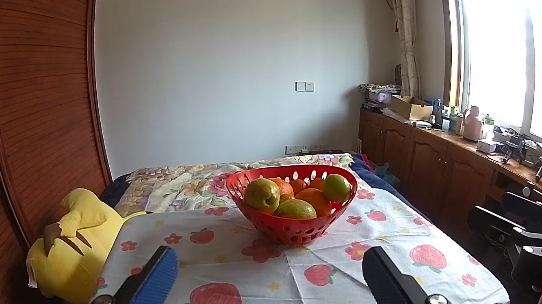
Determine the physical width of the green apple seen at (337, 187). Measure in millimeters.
approximately 52 millimeters
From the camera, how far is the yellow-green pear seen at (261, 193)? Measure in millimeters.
approximately 374 millimeters
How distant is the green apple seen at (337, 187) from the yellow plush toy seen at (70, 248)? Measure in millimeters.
approximately 644 millimeters
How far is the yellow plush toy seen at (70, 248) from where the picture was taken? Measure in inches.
approximately 18.1 inches
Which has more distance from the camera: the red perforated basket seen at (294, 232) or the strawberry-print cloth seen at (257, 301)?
the red perforated basket
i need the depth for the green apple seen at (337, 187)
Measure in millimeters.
approximately 439 millimeters
